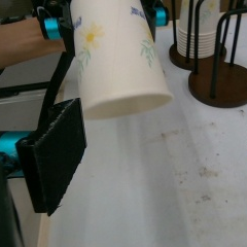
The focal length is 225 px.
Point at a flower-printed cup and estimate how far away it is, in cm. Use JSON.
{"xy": [118, 57], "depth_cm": 13.6}
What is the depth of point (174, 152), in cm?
27.7
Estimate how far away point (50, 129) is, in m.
0.077
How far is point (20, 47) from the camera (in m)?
0.319
